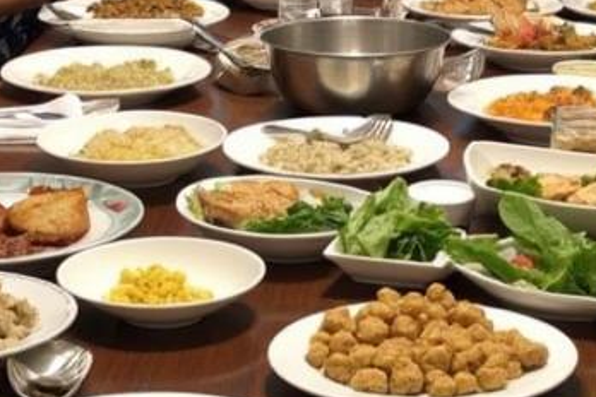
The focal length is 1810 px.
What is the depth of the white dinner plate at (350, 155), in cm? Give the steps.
Edges: (223, 143), (447, 155)
Physical size ≈ 29.5 cm
Apparent size = √((447 − 223)² + (155 − 143)²) = 224 px
Distance = focal length × physical size / apparent size = 1810 × 29.5 / 224 = 238.4 cm
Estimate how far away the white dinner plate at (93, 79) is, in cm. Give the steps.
Edges: (0, 73), (212, 73)
Physical size ≈ 33.1 cm
Apparent size = 212 − 0 = 212 px
Distance = focal length × physical size / apparent size = 1810 × 33.1 / 212 = 282.6 cm
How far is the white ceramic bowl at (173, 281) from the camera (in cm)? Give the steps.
Edges: (56, 279), (264, 279)
Physical size ≈ 22.1 cm
Apparent size = 264 − 56 = 208 px
Distance = focal length × physical size / apparent size = 1810 × 22.1 / 208 = 192.3 cm
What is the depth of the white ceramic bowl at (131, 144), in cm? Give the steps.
Edges: (36, 142), (223, 142)
Physical size ≈ 24.4 cm
Apparent size = 223 − 36 = 187 px
Distance = focal length × physical size / apparent size = 1810 × 24.4 / 187 = 236.2 cm
